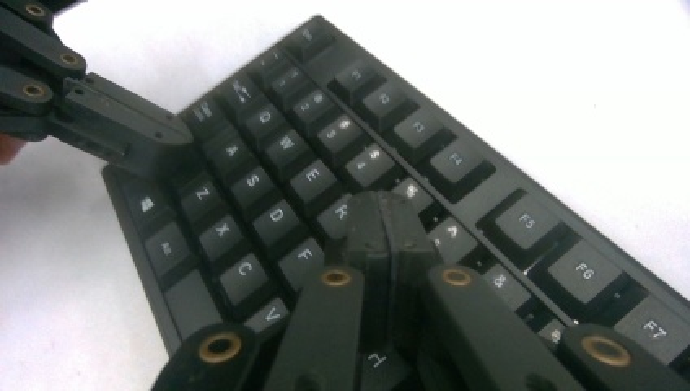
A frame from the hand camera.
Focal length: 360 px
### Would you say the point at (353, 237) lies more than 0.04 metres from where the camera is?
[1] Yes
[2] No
1

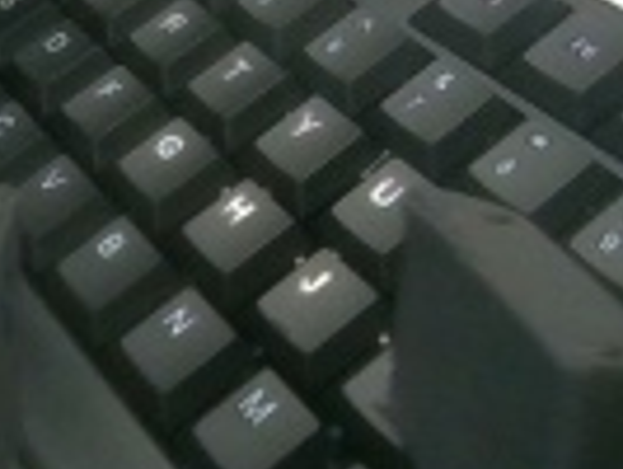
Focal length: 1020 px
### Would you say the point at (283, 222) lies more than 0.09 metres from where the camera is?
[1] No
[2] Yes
2

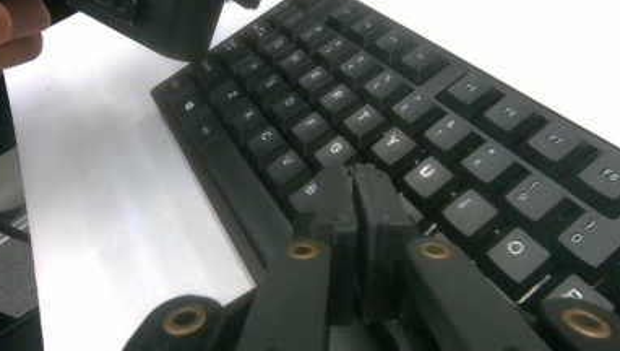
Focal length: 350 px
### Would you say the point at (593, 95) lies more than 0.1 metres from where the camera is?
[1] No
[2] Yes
2

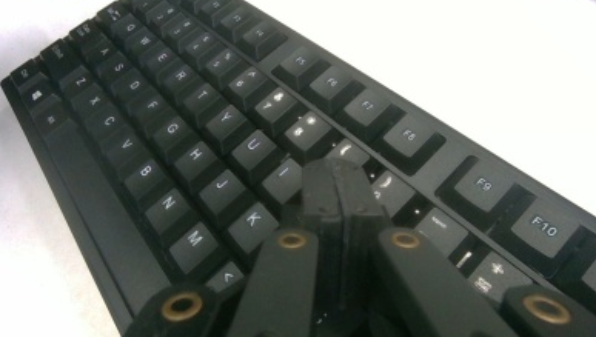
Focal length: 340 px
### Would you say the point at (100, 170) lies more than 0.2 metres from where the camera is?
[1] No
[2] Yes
1

